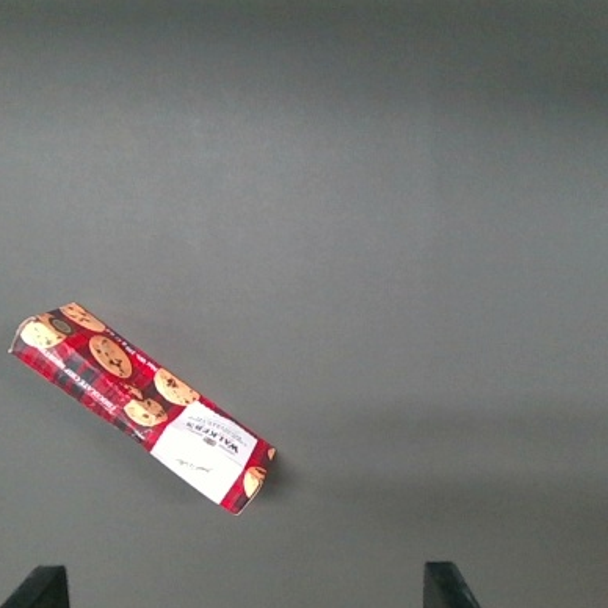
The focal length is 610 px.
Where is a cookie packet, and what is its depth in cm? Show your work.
Location: (65, 343)
Edge pixels: (30, 317), (261, 487)
Span in pixels = √((261 - 30)² + (487 - 317)²) = 287 px
Real span ≈ 23.6 cm
Depth = focal length · real span / span in pixels = 610 · 23.6 / 287 = 50.2 cm
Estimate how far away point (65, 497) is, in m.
0.569
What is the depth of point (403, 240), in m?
0.527
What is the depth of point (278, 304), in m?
0.538
